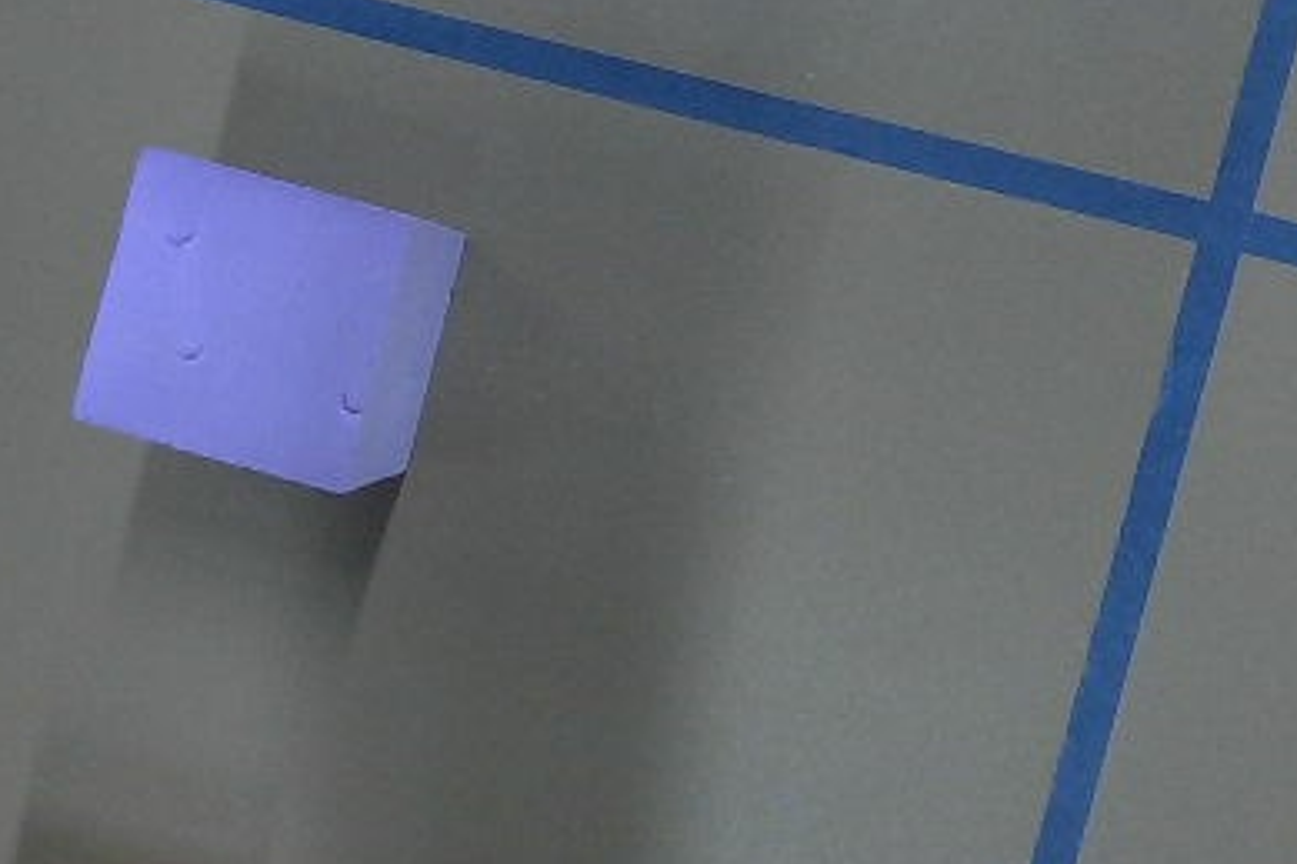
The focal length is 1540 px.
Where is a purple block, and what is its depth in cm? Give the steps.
Pixel: (265, 331)
Edges: (233, 461), (306, 187)
Apparent size = √((306 − 233)² + (461 − 187)²) = 284 px
True size ≈ 5.9 cm
Depth = focal length × true size ÷ apparent size = 1540 × 5.9 ÷ 284 = 32.0 cm
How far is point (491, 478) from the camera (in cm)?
38.0
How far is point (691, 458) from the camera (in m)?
0.375
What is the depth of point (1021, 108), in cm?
36.9
